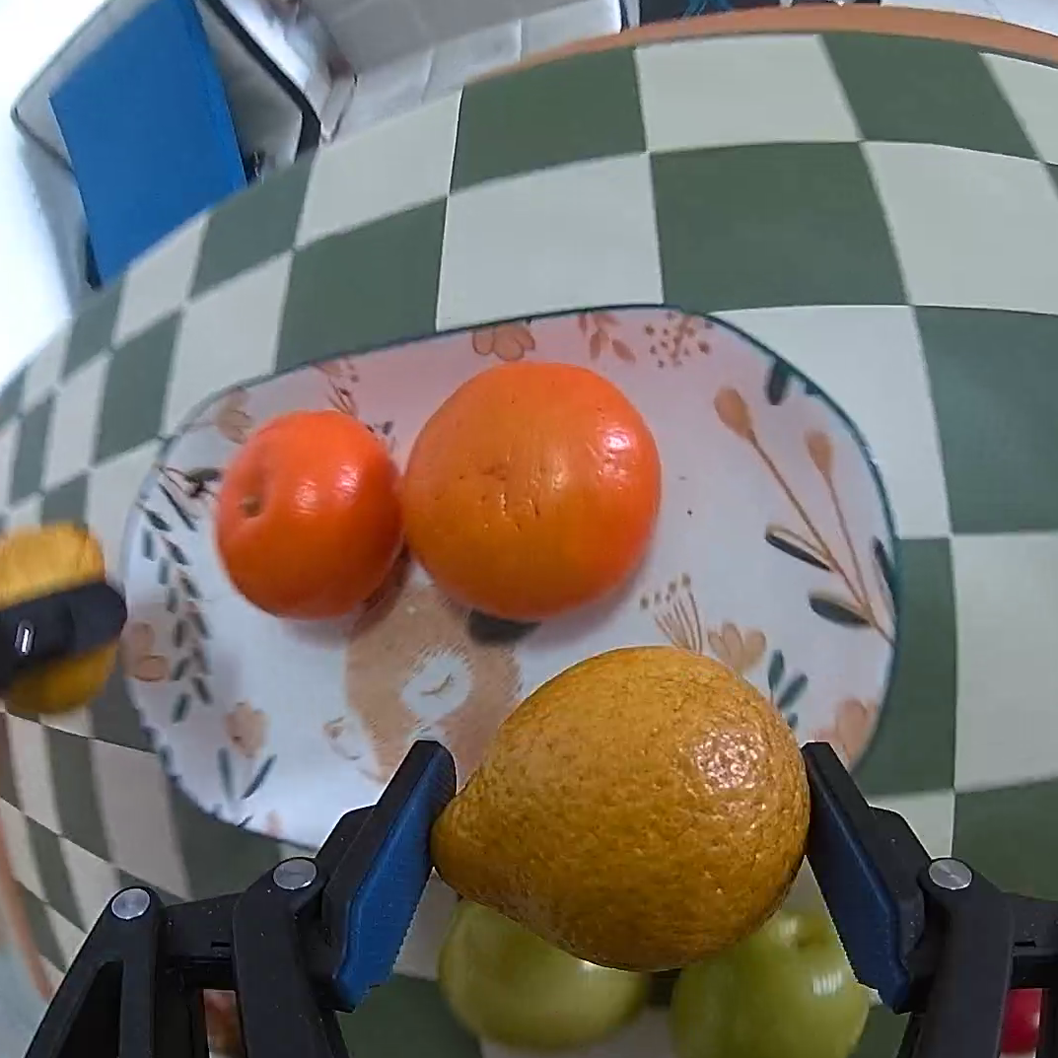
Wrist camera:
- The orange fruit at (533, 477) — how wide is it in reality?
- It's about 6.0 centimetres across.
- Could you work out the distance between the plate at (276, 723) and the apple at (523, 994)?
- That's roughly 12.9 centimetres.
